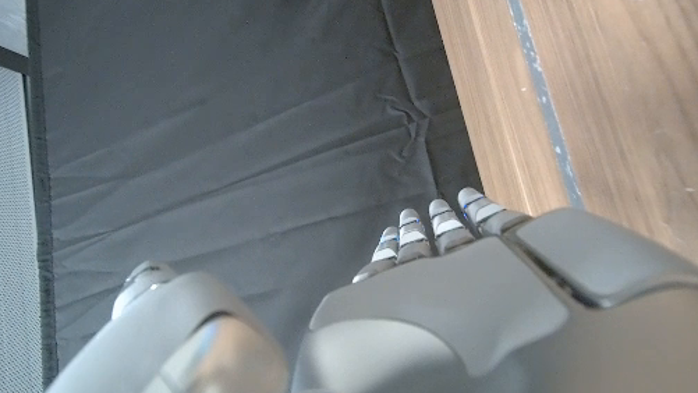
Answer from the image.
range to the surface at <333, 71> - 55.9 centimetres
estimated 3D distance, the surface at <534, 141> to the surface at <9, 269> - 168.4 centimetres
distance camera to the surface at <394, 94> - 52.7 centimetres
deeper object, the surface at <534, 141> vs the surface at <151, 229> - the surface at <151, 229>
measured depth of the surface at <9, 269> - 120.6 centimetres
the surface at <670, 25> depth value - 11.5 centimetres
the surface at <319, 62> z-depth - 56.9 centimetres
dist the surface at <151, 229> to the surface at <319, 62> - 43.0 centimetres
